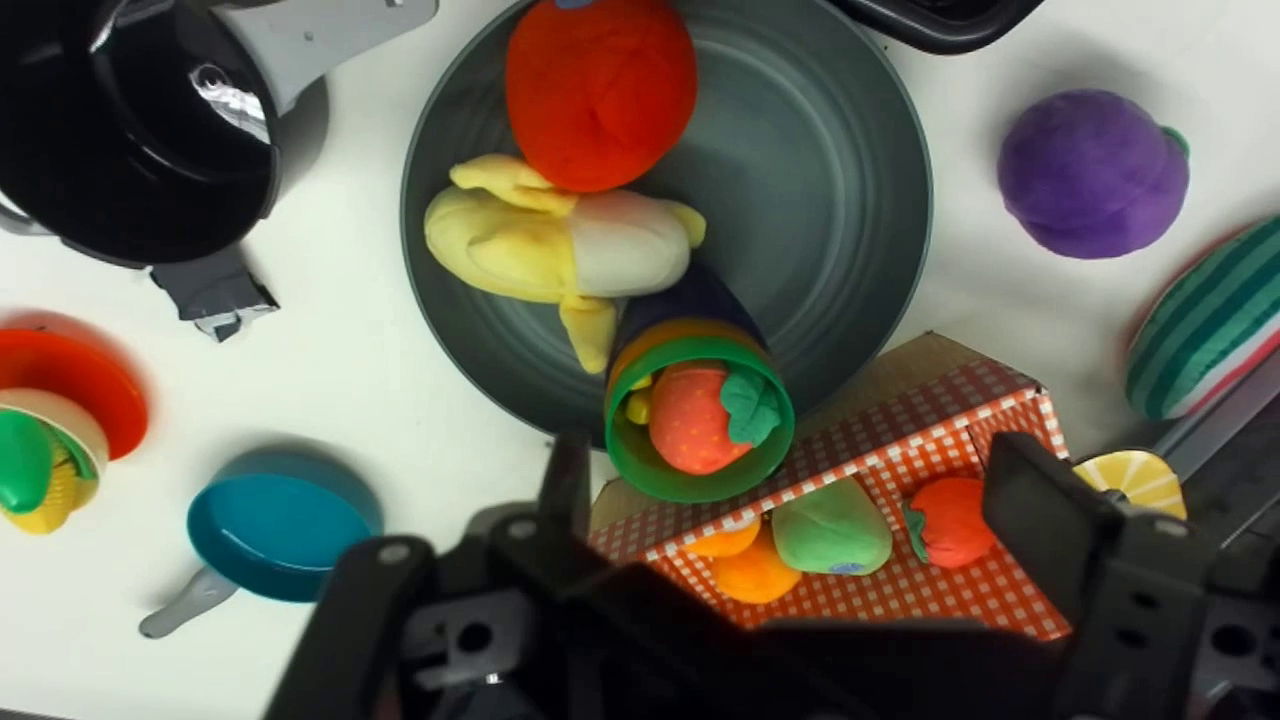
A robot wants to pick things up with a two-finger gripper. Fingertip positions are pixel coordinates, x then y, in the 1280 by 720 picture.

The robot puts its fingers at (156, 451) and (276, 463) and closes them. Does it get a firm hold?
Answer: No

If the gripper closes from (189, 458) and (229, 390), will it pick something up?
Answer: No

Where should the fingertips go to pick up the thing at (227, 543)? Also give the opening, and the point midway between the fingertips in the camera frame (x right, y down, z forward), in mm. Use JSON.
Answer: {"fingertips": [[172, 505], [285, 512]], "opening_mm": 69, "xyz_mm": [-263, 93, 467]}

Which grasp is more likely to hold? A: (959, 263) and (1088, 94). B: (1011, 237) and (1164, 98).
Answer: B

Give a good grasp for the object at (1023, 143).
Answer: [[1014, 256], [1160, 86]]

